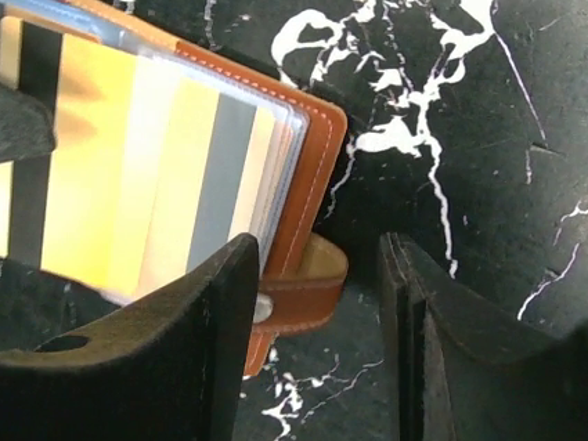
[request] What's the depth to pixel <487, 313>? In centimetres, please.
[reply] 8.8 cm
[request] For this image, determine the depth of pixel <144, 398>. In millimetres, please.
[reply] 66 mm
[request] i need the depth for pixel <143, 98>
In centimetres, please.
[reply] 16.7 cm
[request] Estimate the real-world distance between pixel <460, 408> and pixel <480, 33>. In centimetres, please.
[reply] 10.3 cm
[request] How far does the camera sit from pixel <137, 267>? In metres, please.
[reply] 0.192 m
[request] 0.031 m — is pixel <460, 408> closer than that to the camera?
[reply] no
